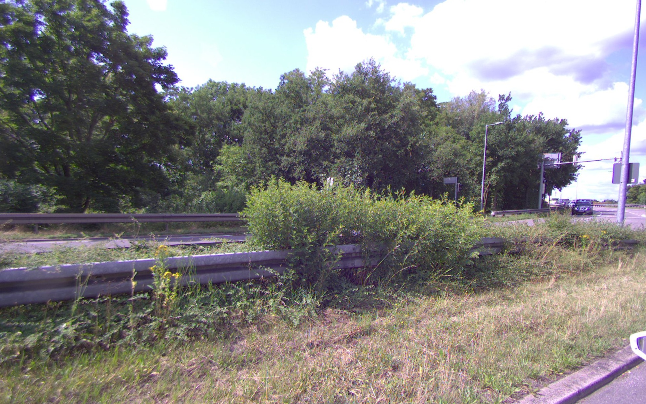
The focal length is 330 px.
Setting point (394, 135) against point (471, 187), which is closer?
point (394, 135)

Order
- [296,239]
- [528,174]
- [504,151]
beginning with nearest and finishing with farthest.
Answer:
[296,239] < [504,151] < [528,174]

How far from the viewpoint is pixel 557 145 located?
40301mm

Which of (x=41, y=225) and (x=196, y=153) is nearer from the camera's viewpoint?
(x=41, y=225)

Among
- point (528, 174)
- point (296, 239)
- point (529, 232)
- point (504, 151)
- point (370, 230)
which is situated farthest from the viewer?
point (528, 174)

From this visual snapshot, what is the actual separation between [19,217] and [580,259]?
1556cm

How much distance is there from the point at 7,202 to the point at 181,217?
556cm

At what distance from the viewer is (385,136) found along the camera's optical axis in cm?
2384

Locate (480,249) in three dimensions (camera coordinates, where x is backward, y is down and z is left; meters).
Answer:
(-5.88, 0.77, -2.75)

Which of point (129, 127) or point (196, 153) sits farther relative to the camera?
point (196, 153)

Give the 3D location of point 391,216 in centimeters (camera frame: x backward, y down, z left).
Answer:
(-481, 16, -96)

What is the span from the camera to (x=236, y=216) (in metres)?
3.77

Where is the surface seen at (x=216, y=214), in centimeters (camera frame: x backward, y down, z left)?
(-1455, 44, 478)

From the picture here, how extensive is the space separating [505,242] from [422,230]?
248 centimetres

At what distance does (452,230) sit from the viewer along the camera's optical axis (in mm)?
4992

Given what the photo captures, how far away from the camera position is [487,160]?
35.6 m

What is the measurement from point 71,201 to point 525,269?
1612cm

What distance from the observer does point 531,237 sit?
670 centimetres

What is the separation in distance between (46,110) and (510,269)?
1701cm

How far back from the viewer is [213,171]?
33.5m

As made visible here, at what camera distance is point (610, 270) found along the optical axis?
252 inches

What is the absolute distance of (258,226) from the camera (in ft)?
12.7

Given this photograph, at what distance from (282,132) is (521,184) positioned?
38.8 metres
